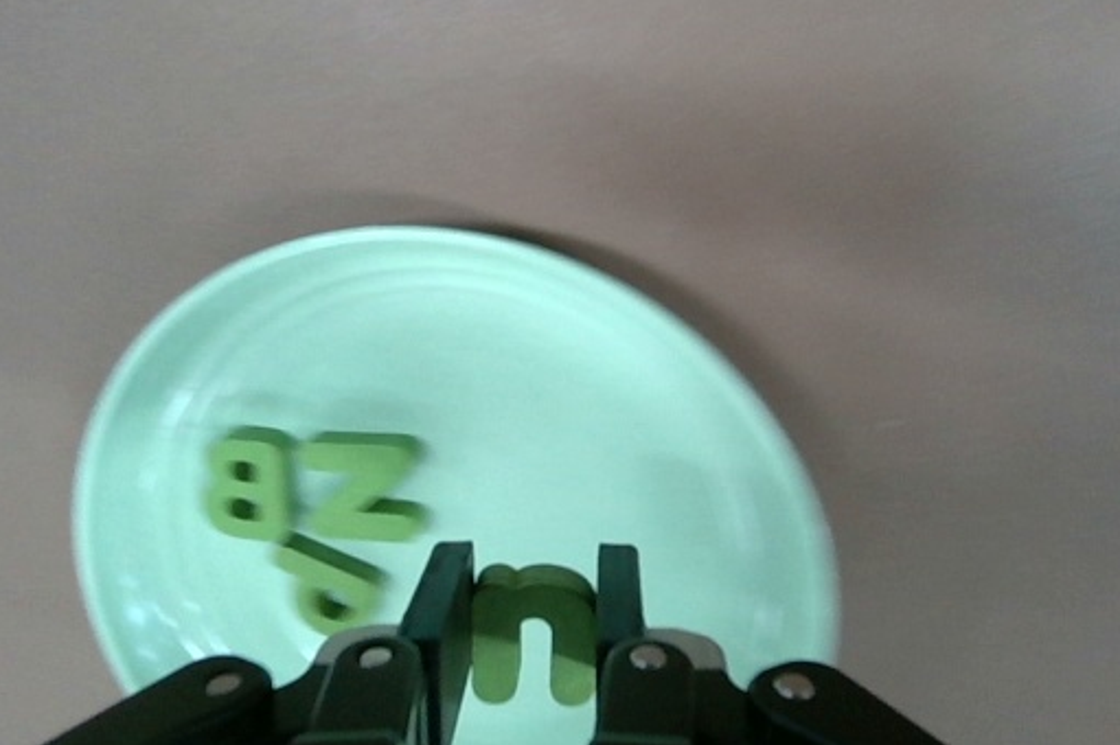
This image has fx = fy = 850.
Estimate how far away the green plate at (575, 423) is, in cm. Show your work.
True size ≈ 18.1 cm
Edge pixels: (81, 460), (793, 453)
Apparent size = √((793 − 81)² + (460 − 453)²) = 712 px
Depth = focal length × true size ÷ apparent size = 850 × 18.1 ÷ 712 = 21.6 cm
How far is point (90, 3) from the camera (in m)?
0.21
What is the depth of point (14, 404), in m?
0.25
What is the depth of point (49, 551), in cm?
26.3
